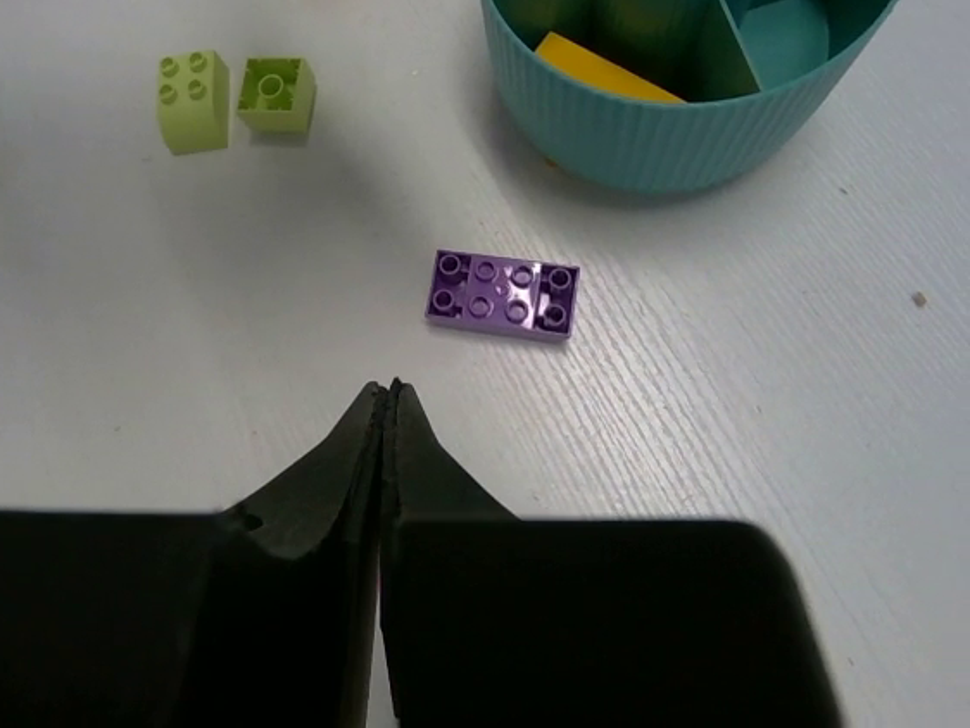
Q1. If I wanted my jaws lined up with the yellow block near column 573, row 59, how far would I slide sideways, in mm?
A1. right: 66 millimetres

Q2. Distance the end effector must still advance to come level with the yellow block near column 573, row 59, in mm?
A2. about 165 millimetres

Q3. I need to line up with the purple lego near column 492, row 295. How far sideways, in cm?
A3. right: 3.8 centimetres

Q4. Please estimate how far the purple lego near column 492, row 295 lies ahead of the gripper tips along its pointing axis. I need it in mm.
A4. about 114 millimetres

